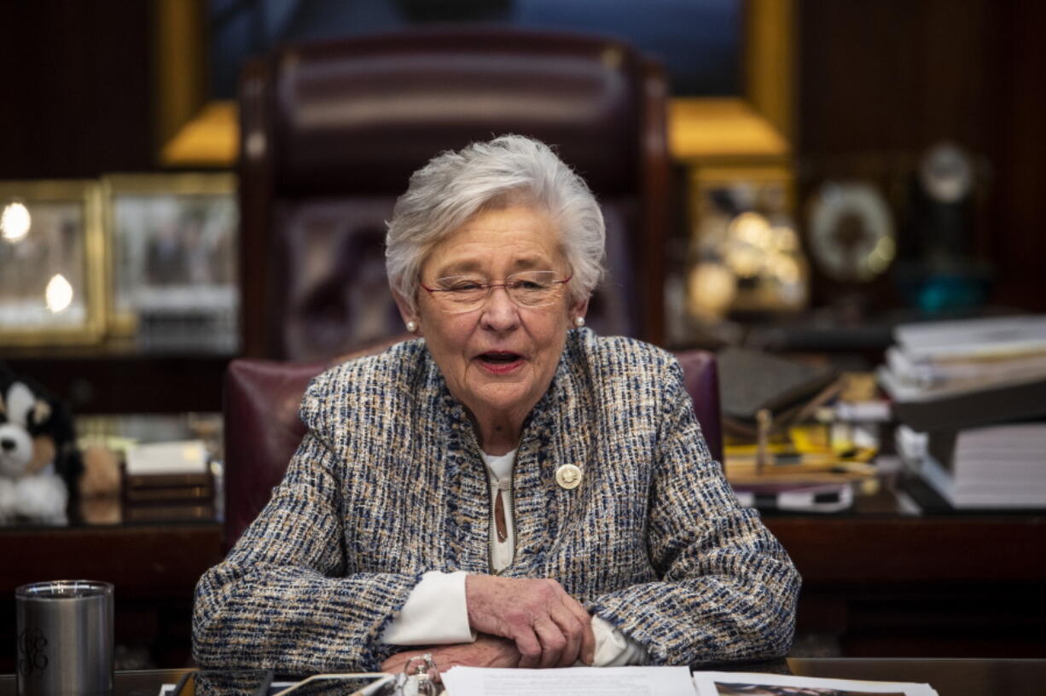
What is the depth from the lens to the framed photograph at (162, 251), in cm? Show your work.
Edges: (170, 172), (170, 352)
True span across the view: about 25.6 cm
Apparent span = 352 - 172 = 180 px
Focal length: about 4510 px
Depth = focal length * true span / apparent span = 4510 * 25.6 / 180 = 641.4 cm
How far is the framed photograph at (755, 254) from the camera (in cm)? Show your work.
Edges: (749, 165), (749, 312)
True span across the view: about 20.9 cm
Apparent span = 312 - 165 = 147 px
Depth = focal length * true span / apparent span = 4510 * 20.9 / 147 = 641.2 cm
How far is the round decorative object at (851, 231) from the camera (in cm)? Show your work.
Edges: (851, 180), (851, 282)
True span across the view: about 14.6 cm
Apparent span = 282 - 180 = 102 px
Depth = focal length * true span / apparent span = 4510 * 14.6 / 102 = 645.5 cm
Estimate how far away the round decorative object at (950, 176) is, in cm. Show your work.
Edges: (946, 142), (946, 204)
True span across the view: about 8.7 cm
Apparent span = 204 - 142 = 62 px
Depth = focal length * true span / apparent span = 4510 * 8.7 / 62 = 632.9 cm
